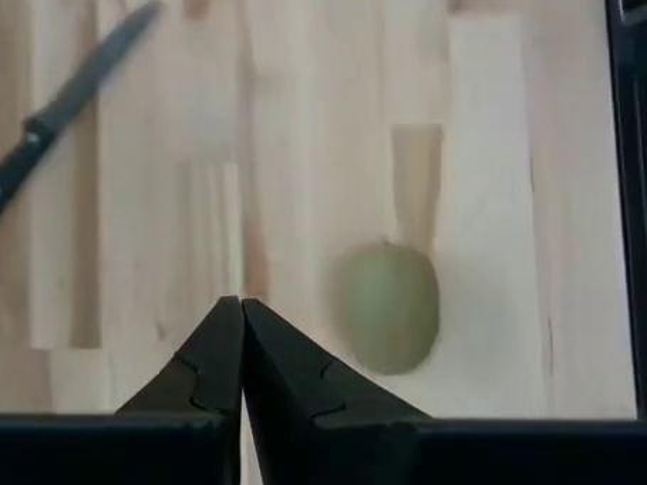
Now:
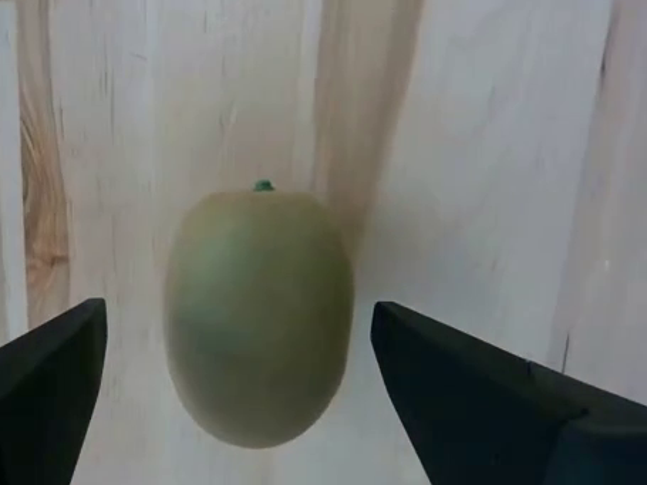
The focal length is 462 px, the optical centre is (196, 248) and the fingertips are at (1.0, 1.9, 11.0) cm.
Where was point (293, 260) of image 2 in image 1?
[415, 282]
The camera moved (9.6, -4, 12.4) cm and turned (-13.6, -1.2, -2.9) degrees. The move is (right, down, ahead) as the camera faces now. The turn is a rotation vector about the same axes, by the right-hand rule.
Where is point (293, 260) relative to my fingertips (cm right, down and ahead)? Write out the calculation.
Match in image 1: (415, 282)
Lens distortion: small
Without the rotation = (415, 282) rotated by (13.6, 1.2, 2.9) degrees = (430, 183)
Disparity in x = 430 - 293 = 137 px
Pixels from centre = 430 - 196 = 234 px
Depth = (focal length * move right - pixels from centre * move ahead) / disparity = (462 * 9.6 - 234 * 12.4) / 137 = (4435.2 - 2901.6) / 137 = 1533.6 / 137 = 11.2 cm
Right of the camera = (x - centre x) * depth / focal length = (293 - 196) * 11.2 / 462 = 2.4 cm
Down from the camera = (y - centre y) * depth / focal length = (260 - 248) * 11.2 / 462 = 0.3 cm
From the fingertips = (right, down, depth) - fingertips = (2.4, 0.3, 11.2) - (1.0, 1.9, 11.0) = (1.4, -1.6, 0.2) cm
Between the fingers? maybe
